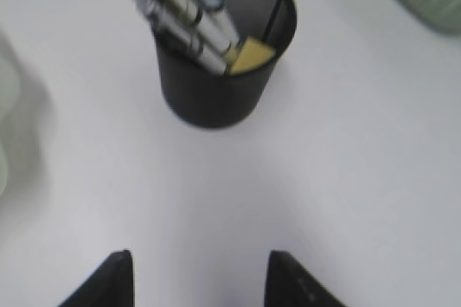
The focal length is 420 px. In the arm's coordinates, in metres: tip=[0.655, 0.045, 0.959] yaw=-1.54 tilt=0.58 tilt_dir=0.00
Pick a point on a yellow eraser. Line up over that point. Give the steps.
Yellow eraser: at (253, 53)
Going straight down, the gripper lands at: (188, 268)
Gap right in the image ~ 0.037 m
Gap up in the image ~ 0.127 m
Image right, in the arm's axes = (cos(yaw), sin(yaw)) = (cos(-1.54), sin(-1.54)) = (0.031, -1.000)
Image up, in the arm's axes = (-sin(yaw), cos(yaw)) = (1.000, 0.031)
Move = gap right * image right + gap up * image up = 0.037 * (0.031, -1.000) + 0.127 * (1.000, 0.031) = (0.128, -0.033) m
New position = tip + move = (0.655, 0.045) + (0.128, -0.033) = (0.783, 0.012) m
Distance to move = sqrt(0.128**2 + (-0.033)**2) = 0.132 m
Lined up before the move (within 0.02 m)? 0.132 >= 0.02, so no
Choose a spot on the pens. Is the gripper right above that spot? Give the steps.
Pens: at (188, 13)
Going straight down, the gripper lands at: (188, 268)
Gap right in the image ~ -0.003 m
Gap up in the image ~ 0.140 m
Image right, in the arm's axes = (cos(yaw), sin(yaw)) = (cos(-1.54), sin(-1.54)) = (0.031, -1.000)
Image up, in the arm's axes = (-sin(yaw), cos(yaw)) = (1.000, 0.031)
Move = gap right * image right + gap up * image up = -0.003 * (0.031, -1.000) + 0.140 * (1.000, 0.031) = (0.140, 0.007) m
New position = tip + move = (0.655, 0.045) + (0.140, 0.007) = (0.795, 0.052) m
Distance to move = sqrt(0.140**2 + 0.007**2) = 0.140 m
Lined up (within 0.02 m)? 0.140 >= 0.02, so no
